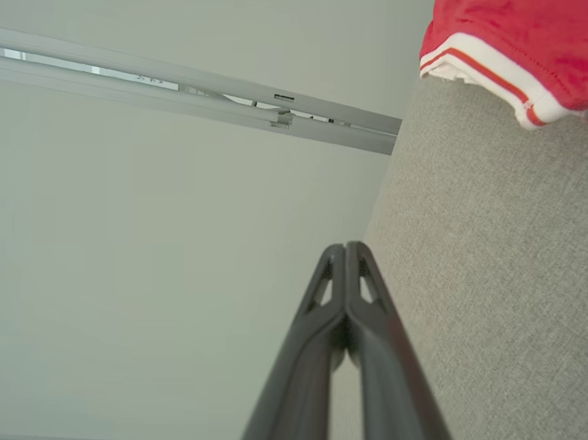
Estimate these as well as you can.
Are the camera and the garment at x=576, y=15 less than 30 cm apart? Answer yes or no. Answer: yes
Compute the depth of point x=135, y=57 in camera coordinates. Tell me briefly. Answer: About 66.1 cm from the camera.
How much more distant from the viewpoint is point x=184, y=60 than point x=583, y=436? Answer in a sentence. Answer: Point x=184, y=60 sits 53.7 cm further back.
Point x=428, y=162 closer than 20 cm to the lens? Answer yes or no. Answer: no
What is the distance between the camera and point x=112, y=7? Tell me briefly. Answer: Estimated at 63.4 cm.
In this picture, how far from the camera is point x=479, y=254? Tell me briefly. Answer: Somewhere near 22.5 cm.
